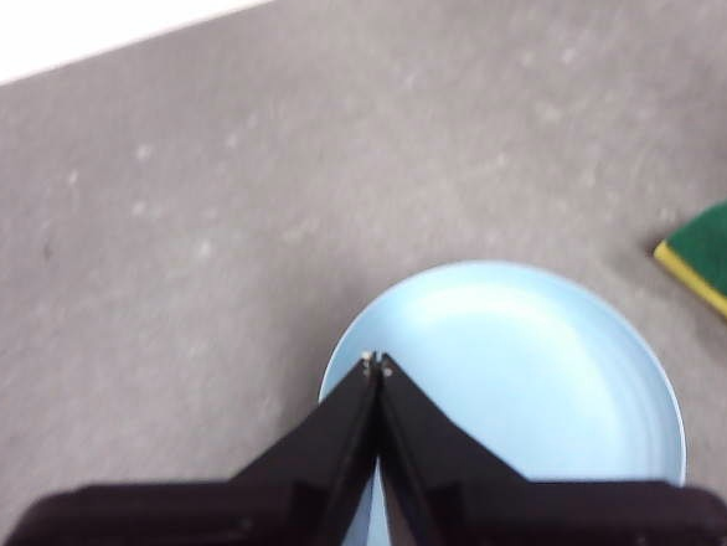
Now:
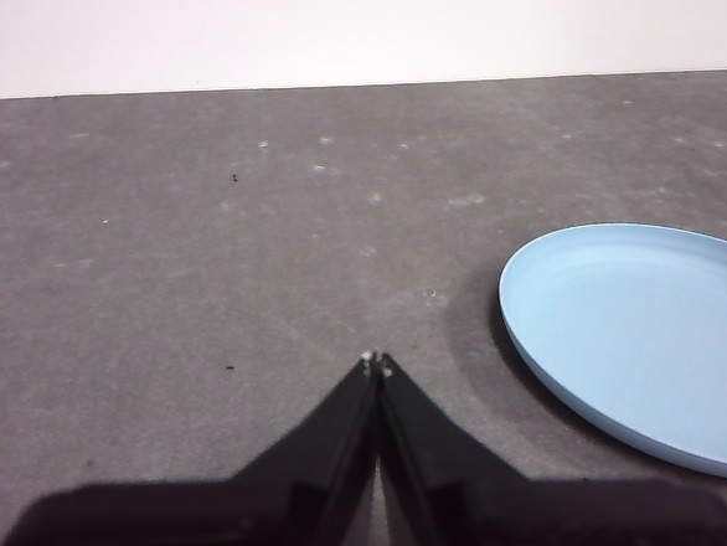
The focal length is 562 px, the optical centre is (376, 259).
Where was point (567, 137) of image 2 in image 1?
[409, 81]
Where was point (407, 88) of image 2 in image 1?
[231, 23]
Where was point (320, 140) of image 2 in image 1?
[137, 155]
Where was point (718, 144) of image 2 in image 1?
[567, 56]
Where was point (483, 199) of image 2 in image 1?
[318, 223]
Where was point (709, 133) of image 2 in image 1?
[560, 37]
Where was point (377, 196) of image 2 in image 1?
[206, 246]
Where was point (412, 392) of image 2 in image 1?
on the gripper
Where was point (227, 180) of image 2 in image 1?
[40, 259]
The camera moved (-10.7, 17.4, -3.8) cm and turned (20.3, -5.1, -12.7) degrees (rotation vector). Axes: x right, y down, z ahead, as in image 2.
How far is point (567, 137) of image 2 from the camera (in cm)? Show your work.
Same point in image 1: (409, 81)
Lens distortion: small
Corrected for the turn = (409, 81) rotated by (-20.3, 5.1, 12.7) degrees = (473, 300)
Disparity in y = 300 − 137 = 163 px
Pixels from centre = 300 − 259 = 41 px
Depth = (focal length × move down − pixels from centre × move ahead) ÷ disparity = (562 × 17.4 − 41 × (-3.8)) ÷ 163 = (9778.8 − (-155.8)) ÷ 163 = 9934.6 ÷ 163 = 60.9 cm
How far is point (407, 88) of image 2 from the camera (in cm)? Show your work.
Same point in image 1: (231, 23)
Lens distortion: small
Corrected for the turn = (231, 23) rotated by (-20.3, 5.1, 12.7) degrees = (322, 217)
Disparity in y = 217 − 88 = 129 px
Pixels from centre = 217 − 259 = -42 px
Depth = (focal length × move down − pixels from centre × move ahead) ÷ disparity = (562 × 17.4 − (-42) × (-3.8)) ÷ 129 = (9778.8 − 159.6) ÷ 129 = 9619.2 ÷ 129 = 74.6 cm
